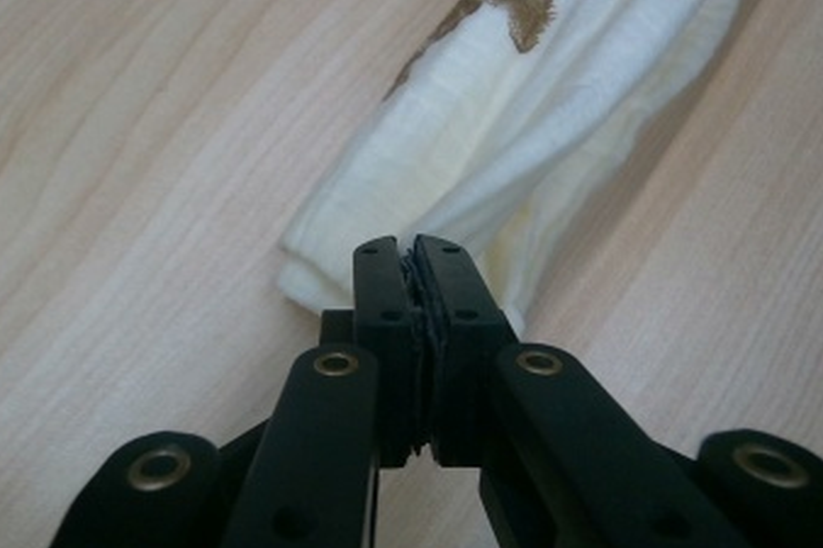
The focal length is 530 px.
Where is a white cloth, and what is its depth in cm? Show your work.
Position in the image: (488, 149)
Edges: (411, 76), (585, 197)
Size in the image = √((585 - 411)² + (197 - 76)²) = 212 px
True size ≈ 6.3 cm
Depth = focal length × true size / size in the image = 530 × 6.3 / 212 = 15.8 cm
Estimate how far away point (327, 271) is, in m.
0.144
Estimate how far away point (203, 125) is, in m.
0.165
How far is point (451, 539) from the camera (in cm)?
12.7
